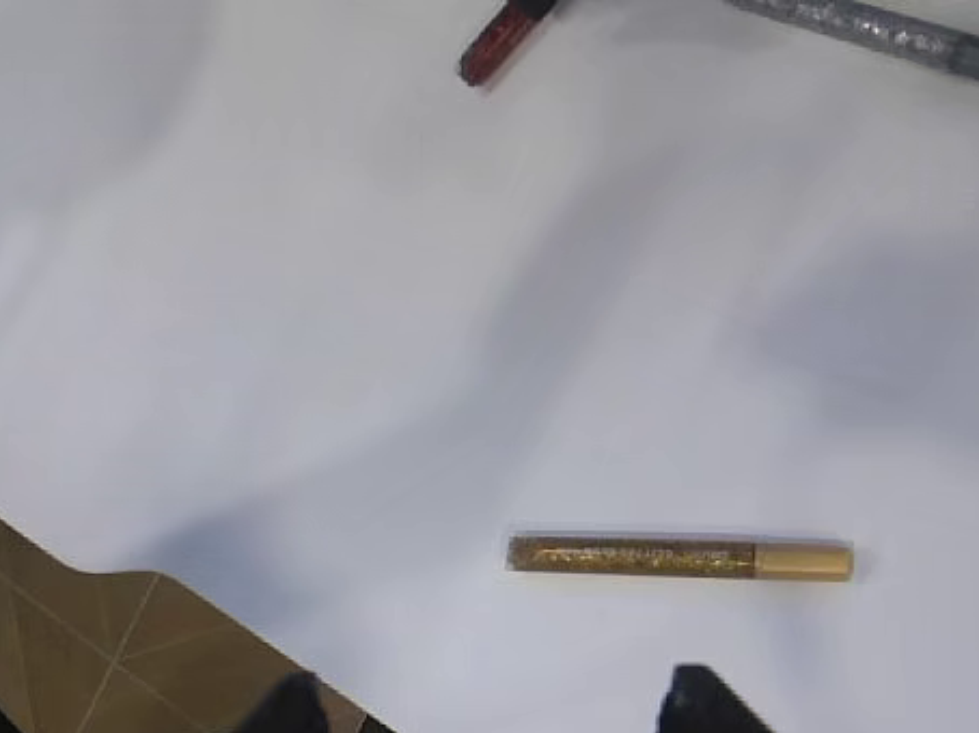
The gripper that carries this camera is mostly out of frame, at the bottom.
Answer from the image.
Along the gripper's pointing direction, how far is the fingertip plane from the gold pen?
9.7 in
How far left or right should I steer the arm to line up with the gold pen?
right: 3.0 in
